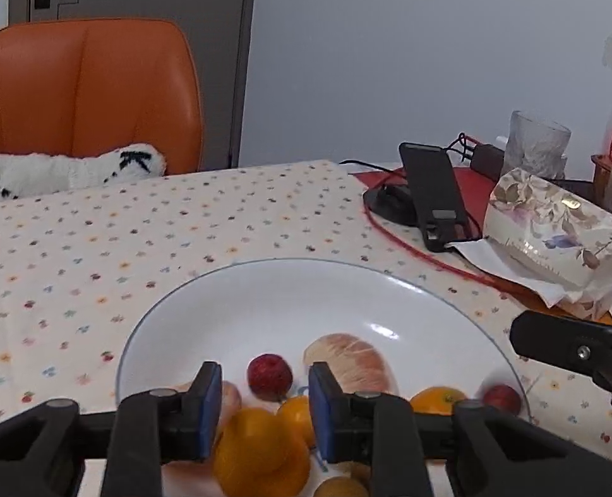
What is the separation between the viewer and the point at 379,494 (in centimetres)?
6.6

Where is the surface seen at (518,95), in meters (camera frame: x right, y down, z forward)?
(0.430, -0.308, 0.844)

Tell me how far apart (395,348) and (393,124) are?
0.97 metres

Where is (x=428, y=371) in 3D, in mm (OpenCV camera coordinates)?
(74, 72, 268)

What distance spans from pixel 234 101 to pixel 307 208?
1454 millimetres

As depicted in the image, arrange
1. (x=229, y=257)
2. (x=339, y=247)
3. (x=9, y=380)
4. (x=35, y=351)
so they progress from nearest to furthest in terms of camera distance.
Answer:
(x=9, y=380) < (x=35, y=351) < (x=229, y=257) < (x=339, y=247)

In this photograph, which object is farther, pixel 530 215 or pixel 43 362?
pixel 530 215

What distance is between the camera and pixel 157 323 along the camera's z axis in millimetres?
237

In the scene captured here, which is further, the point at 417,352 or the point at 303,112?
the point at 303,112

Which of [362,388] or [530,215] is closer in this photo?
[362,388]

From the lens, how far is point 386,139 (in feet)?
3.90

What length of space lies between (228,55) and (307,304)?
5.275ft

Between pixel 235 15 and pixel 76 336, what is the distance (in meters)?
1.64

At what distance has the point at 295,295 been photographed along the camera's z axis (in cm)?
29.5

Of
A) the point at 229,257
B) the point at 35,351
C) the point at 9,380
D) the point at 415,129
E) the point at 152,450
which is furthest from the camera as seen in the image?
the point at 415,129

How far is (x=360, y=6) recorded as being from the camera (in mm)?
1162

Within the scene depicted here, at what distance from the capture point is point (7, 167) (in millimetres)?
593

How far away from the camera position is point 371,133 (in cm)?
123.0

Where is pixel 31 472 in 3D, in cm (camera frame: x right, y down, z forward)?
(-4.4, 3.7, 6.1)

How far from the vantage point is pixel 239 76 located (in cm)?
174.6

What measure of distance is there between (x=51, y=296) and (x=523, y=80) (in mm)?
890

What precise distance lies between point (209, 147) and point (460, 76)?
1.14 m

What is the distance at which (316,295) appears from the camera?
0.976ft
